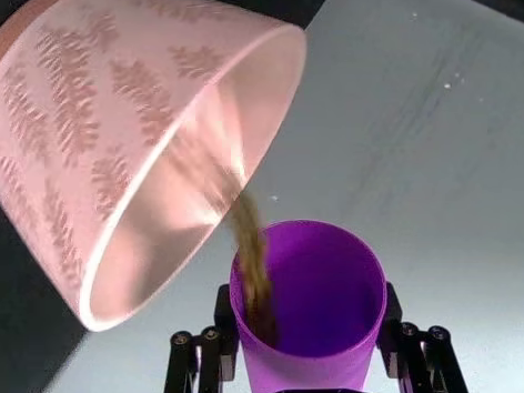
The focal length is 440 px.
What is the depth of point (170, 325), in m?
0.688
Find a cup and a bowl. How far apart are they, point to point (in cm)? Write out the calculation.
Cup: at (308, 300), depth ≈ 16.9 cm
Bowl: at (132, 129), depth ≈ 11.3 cm
Difference in the image plane ≈ 8.2 cm
Depth difference = 16.9 - 11.3 = 5.6 cm
Total distance = √(difference in the image plane² + depth difference²) = √(8.2² + 5.6²) = 9.9 cm
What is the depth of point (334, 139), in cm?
74.1
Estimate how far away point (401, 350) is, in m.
0.133
